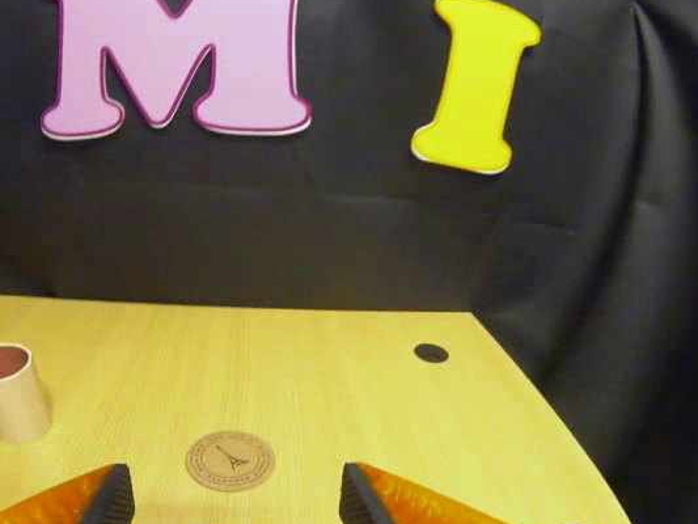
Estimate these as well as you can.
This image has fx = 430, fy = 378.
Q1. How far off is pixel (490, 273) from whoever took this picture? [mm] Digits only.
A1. 739

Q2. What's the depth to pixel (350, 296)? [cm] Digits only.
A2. 71.4

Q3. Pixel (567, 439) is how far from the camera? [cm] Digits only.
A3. 45.5

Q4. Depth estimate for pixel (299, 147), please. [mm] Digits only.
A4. 553

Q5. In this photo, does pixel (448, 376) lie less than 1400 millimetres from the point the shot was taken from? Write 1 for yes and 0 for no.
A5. 1

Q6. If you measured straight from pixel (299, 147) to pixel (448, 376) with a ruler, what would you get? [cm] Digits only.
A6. 41.4

